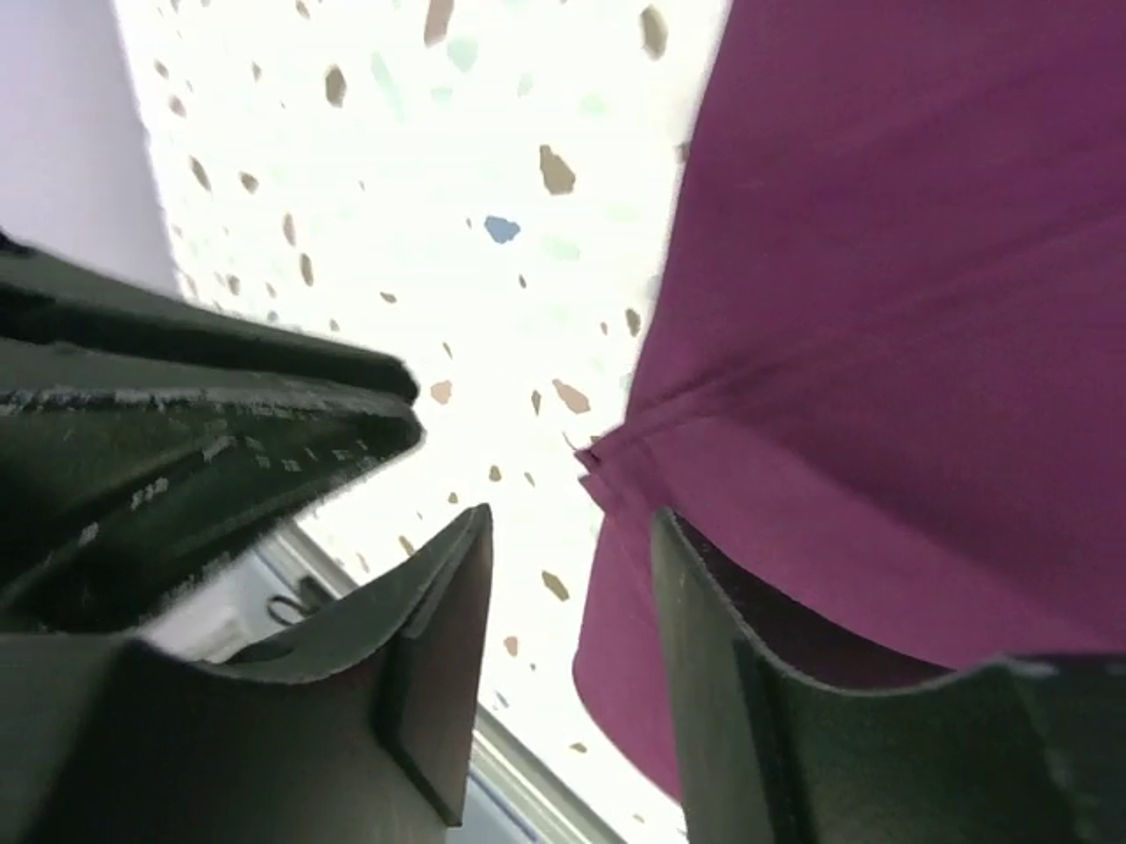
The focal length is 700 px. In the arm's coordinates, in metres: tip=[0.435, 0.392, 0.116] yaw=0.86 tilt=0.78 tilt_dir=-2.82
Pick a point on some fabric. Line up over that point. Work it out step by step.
Fabric: at (877, 403)
Where the gripper would land: (701, 425)
Offset right in the image ≈ 0.042 m
Offset up in the image ≈ 0.019 m
Image right, in the arm's axes = (cos(yaw), sin(yaw)) = (cos(0.86), sin(0.86)) = (0.652, 0.758)
Image up, in the arm's axes = (-sin(yaw), cos(yaw)) = (-0.758, 0.652)
Move = offset right × image right + offset up × image up = 0.042 × (0.652, 0.758) + 0.019 × (-0.758, 0.652) = (0.013, 0.044) m
New position = tip + move = (0.435, 0.392) + (0.013, 0.044) = (0.448, 0.436) m
Length of the move = √(0.013² + 0.044²) = 0.046 m
Lined up already (within 0.02 m)? 0.046 ≥ 0.02, so no
